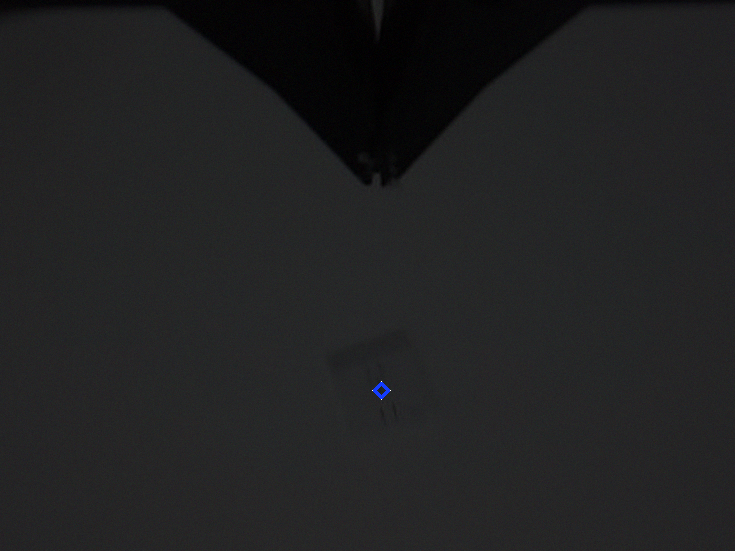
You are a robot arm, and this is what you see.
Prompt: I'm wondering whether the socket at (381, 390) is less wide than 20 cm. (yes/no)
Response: yes

